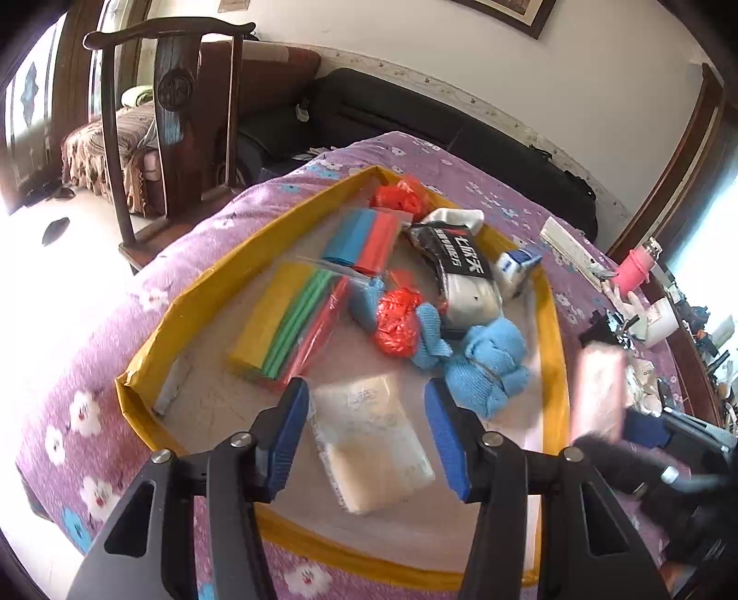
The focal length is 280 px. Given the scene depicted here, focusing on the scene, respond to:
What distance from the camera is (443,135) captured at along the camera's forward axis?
126.6 cm

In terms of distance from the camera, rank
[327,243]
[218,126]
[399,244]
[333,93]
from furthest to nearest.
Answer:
1. [333,93]
2. [218,126]
3. [399,244]
4. [327,243]

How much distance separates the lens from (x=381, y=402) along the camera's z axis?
0.445 ft

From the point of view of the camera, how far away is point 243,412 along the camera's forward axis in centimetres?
13.0

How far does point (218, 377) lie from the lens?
0.134 metres

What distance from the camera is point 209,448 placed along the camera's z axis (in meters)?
0.111

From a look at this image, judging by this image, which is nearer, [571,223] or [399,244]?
[399,244]

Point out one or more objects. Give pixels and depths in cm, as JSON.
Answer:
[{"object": "red crumpled bag", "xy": [397, 319], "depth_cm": 16.7}, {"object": "stacked coloured cloths", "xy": [295, 323], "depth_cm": 14.6}, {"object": "cream tissue pack", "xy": [374, 439], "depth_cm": 12.3}, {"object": "packaged white sock", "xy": [466, 277], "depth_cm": 20.4}, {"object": "yellow-rimmed tray", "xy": [194, 296], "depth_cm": 12.1}, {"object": "purple flowered tablecloth", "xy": [139, 296], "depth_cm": 13.8}]

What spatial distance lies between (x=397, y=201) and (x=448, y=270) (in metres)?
0.104

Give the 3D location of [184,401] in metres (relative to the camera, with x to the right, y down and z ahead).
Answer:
(-0.094, 0.047, 0.118)

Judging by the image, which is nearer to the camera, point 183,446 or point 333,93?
point 183,446

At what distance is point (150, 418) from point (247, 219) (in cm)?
17.7

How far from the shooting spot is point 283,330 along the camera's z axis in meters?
0.142

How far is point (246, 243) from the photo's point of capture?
148mm

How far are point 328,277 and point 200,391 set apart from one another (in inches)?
3.95

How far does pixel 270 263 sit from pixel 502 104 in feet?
5.875

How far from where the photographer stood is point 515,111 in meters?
1.204

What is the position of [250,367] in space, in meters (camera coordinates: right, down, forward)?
(-0.057, 0.028, 0.129)
